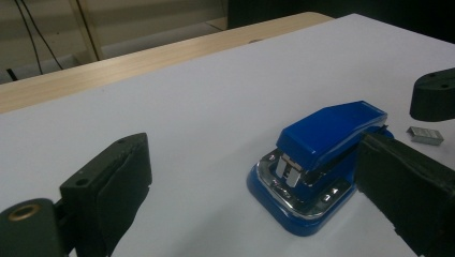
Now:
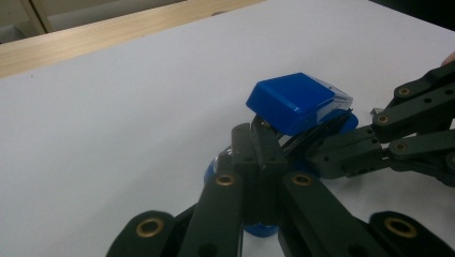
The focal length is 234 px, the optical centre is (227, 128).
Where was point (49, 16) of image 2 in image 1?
[102, 46]
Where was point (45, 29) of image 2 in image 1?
[97, 57]
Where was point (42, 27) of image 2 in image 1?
[95, 55]
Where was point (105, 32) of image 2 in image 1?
[157, 56]
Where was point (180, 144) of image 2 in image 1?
[225, 148]
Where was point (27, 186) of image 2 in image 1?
hidden
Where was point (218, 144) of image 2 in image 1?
[258, 150]
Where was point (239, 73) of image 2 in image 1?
[277, 91]
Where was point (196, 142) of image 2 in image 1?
[239, 148]
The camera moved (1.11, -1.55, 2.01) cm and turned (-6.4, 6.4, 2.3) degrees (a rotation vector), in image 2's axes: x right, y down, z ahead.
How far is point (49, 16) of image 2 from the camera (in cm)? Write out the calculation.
Same point in image 1: (102, 46)
Lens distortion: small
With the camera's turn undone = (102, 46) rotated by (6.4, -6.4, -2.3) degrees = (55, 14)
Parallax in x = 55 - 49 = 6 px, too small to triangulate
Depth by eye ≈ 108.2 cm
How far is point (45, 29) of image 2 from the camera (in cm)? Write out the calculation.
Same point in image 1: (97, 57)
Lens distortion: small
With the camera's turn undone = (97, 57) rotated by (6.4, -6.4, -2.3) degrees = (50, 27)
Parallax in x = 50 - 45 = 5 px, too small to triangulate
Depth by eye ≈ 108.6 cm
